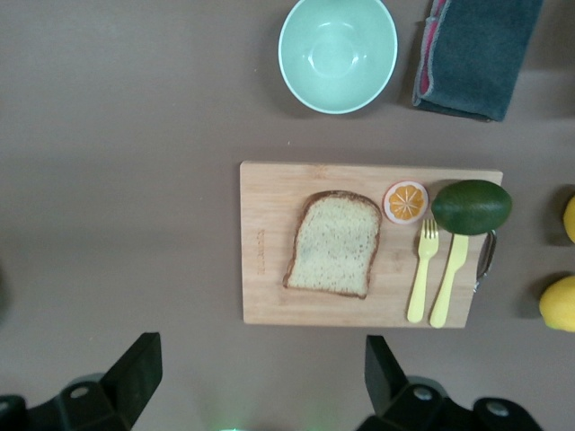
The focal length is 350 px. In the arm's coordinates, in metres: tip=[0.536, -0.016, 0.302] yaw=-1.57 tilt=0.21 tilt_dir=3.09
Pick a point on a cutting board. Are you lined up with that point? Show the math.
Cutting board: at (276, 189)
Where the gripper would land: (280, 190)
Error right in the picture ≈ -0.005 m
Error up in the picture ≈ 0.002 m
Picture right, in the arm's axes = (cos(yaw), sin(yaw)) = (cos(-1.57), sin(-1.57)) = (0.001, -1.000)
Picture up, in the arm's axes = (-sin(yaw), cos(yaw)) = (1.000, 0.001)
Move = error right × picture right + error up × picture up = -0.005 × (0.001, -1.000) + 0.002 × (1.000, 0.001) = (0.002, 0.005) m
Target = tip + move = (0.536, -0.016) + (0.002, 0.005) = (0.538, -0.011) m
Length of the move = √(0.002² + 0.005²) = 0.005 m
Lined up (within 0.02 m)? 0.005 < 0.02, so yes
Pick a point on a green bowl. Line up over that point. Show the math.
Green bowl: at (338, 44)
Where the gripper would land: (280, 190)
Error right in the picture ≈ 0.068 m
Error up in the picture ≈ 0.166 m
Picture right, in the arm's axes = (cos(yaw), sin(yaw)) = (cos(-1.57), sin(-1.57)) = (0.001, -1.000)
Picture up, in the arm's axes = (-sin(yaw), cos(yaw)) = (1.000, 0.001)
Move = error right × picture right + error up × picture up = 0.068 × (0.001, -1.000) + 0.166 × (1.000, 0.001) = (0.166, -0.068) m
Target = tip + move = (0.536, -0.016) + (0.166, -0.068) = (0.702, -0.084) m
Length of the move = √(0.166² + (-0.068)²) = 0.179 m
Already lined up (within 0.02 m)? 0.179 ≥ 0.02, so no
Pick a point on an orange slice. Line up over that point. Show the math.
Orange slice: at (406, 199)
Where the gripper would land: (280, 190)
Error right in the picture ≈ 0.160 m
Error up in the picture ≈ -0.014 m
Picture right, in the arm's axes = (cos(yaw), sin(yaw)) = (cos(-1.57), sin(-1.57)) = (0.001, -1.000)
Picture up, in the arm's axes = (-sin(yaw), cos(yaw)) = (1.000, 0.001)
Move = error right × picture right + error up × picture up = 0.160 × (0.001, -1.000) + (-0.014) × (1.000, 0.001) = (-0.014, -0.160) m
Target = tip + move = (0.536, -0.016) + (-0.014, -0.160) = (0.522, -0.176) m
Length of the move = √((-0.014)² + (-0.160)²) = 0.161 m
Already lined up (within 0.02 m)? 0.161 ≥ 0.02, so no
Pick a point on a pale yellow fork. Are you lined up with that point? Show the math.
Pale yellow fork: at (428, 247)
Where the gripper would land: (280, 190)
Error right in the picture ≈ 0.193 m
Error up in the picture ≈ -0.078 m
Picture right, in the arm's axes = (cos(yaw), sin(yaw)) = (cos(-1.57), sin(-1.57)) = (0.001, -1.000)
Picture up, in the arm's axes = (-sin(yaw), cos(yaw)) = (1.000, 0.001)
Move = error right × picture right + error up × picture up = 0.193 × (0.001, -1.000) + (-0.078) × (1.000, 0.001) = (-0.078, -0.193) m
Target = tip + move = (0.536, -0.016) + (-0.078, -0.193) = (0.458, -0.209) m
Length of the move = √((-0.078)² + (-0.193)²) = 0.208 m
Lined up (within 0.02 m)? 0.208 ≥ 0.02, so no
